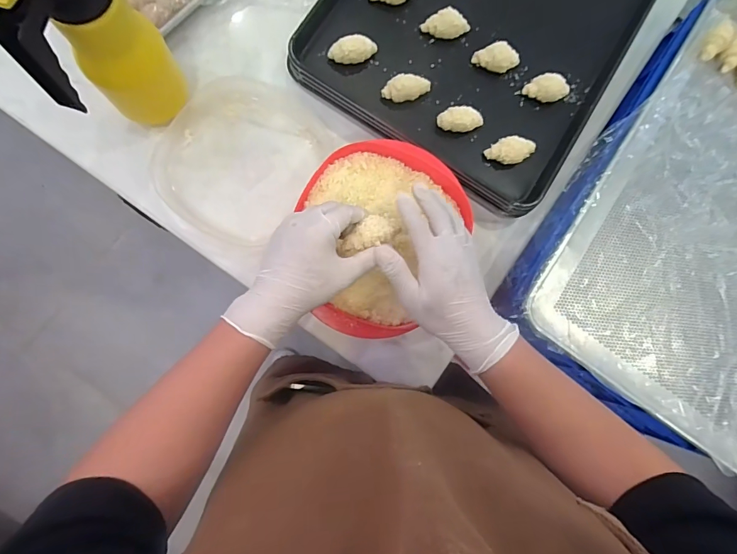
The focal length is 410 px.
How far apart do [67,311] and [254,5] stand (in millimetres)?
1328

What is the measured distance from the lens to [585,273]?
0.54 metres

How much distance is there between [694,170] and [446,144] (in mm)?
364

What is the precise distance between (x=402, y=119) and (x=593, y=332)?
0.38 meters

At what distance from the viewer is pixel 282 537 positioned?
221 millimetres

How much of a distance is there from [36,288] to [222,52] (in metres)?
1.32

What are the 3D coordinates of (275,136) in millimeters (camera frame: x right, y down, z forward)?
(-132, -199, 583)

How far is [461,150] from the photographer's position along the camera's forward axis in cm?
58.3

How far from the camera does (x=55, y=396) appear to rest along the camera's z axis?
1428 millimetres

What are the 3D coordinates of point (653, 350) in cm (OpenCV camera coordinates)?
(37.2, 9.6, 53.6)

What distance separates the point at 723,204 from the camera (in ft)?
1.97

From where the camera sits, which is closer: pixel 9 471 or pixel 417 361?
pixel 417 361

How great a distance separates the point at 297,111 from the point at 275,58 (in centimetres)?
8.7

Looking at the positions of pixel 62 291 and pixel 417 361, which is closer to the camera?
pixel 417 361

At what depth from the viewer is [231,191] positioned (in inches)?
22.41

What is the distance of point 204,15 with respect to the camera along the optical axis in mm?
586

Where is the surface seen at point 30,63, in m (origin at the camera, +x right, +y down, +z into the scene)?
(-0.298, -0.188, 0.362)

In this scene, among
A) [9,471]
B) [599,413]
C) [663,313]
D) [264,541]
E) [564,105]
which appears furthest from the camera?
[9,471]

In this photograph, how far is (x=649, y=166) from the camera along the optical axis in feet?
1.88

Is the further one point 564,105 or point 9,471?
point 9,471

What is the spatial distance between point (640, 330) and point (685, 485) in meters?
0.25

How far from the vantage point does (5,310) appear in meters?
1.43

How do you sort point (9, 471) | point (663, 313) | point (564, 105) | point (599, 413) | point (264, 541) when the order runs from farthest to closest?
point (9, 471), point (564, 105), point (663, 313), point (599, 413), point (264, 541)
